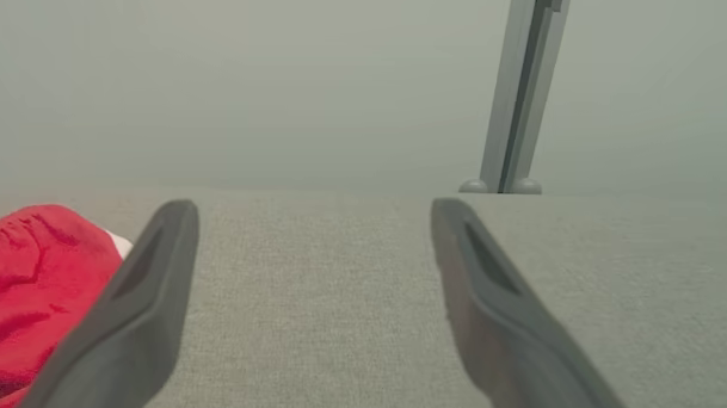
What's the camera's distance to the point at (373, 315)?
[A] 224 mm
[B] 317 mm

B

Who's farther from the camera here, the point at (530, 99) or the point at (281, 298)?
[A] the point at (281, 298)
[B] the point at (530, 99)

B

Would the point at (269, 316) be farther from the viewpoint than the point at (252, 140)?
[A] No
[B] Yes

A

From this vantage point, how far off is the point at (503, 165)?
[A] 558 mm
[B] 381 mm
[C] 818 mm
[D] 1199 mm

C

If you stretched a string from the point at (252, 140) straight to the point at (530, 99), how long would it be?
[A] 366 mm
[B] 584 mm

A

Say whether the point at (80, 232) is located less than 230 mm from the camera that shot this.
[A] Yes
[B] No

B

